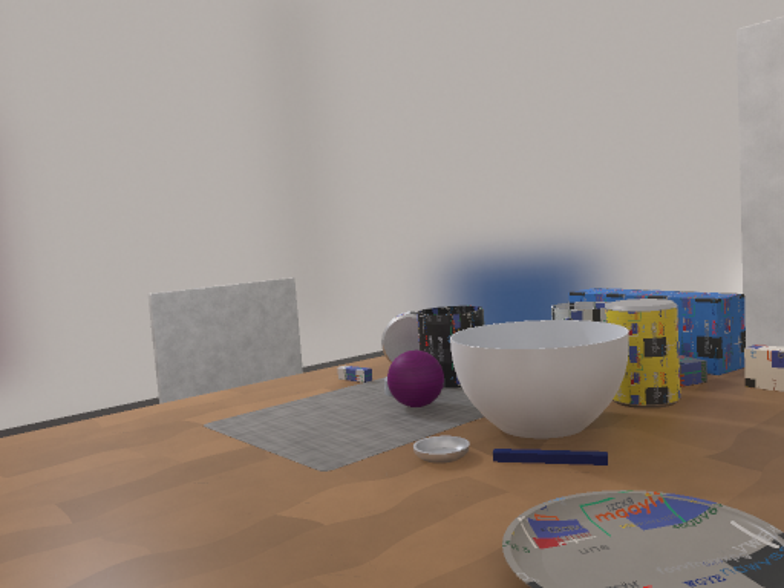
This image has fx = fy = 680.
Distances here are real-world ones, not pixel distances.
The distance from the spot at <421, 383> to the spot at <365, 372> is 19.5 cm.
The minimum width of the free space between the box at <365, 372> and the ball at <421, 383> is 12.9 cm.
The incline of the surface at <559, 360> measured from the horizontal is 87 deg.
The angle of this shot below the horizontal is 5 deg.
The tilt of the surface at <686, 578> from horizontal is 0 deg.
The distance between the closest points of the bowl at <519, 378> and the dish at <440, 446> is 3.8 cm.
